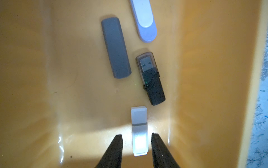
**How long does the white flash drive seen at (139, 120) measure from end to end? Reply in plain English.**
In the real world, the longest dimension of the white flash drive seen at (139, 120) is about 2.3in.

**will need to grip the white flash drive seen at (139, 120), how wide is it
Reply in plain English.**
The true width of the white flash drive seen at (139, 120) is 0.7in.

